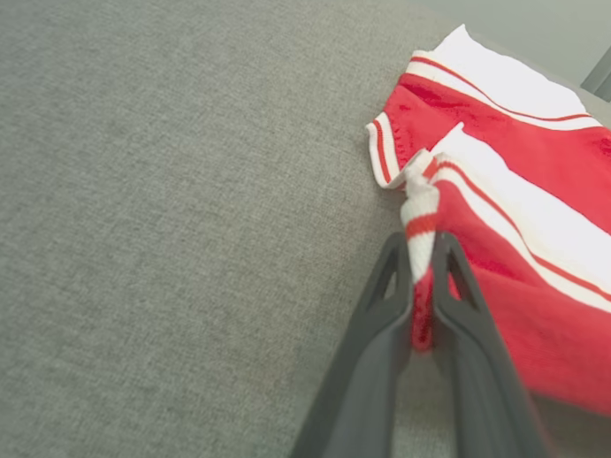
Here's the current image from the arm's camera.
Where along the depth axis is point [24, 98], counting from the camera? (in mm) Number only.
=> 198
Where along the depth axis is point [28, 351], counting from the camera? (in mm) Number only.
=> 146
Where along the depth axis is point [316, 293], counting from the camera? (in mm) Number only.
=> 170
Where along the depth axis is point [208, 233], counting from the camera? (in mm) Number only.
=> 177
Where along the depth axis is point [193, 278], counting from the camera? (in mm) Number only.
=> 166
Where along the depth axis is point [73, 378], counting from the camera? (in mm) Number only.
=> 144
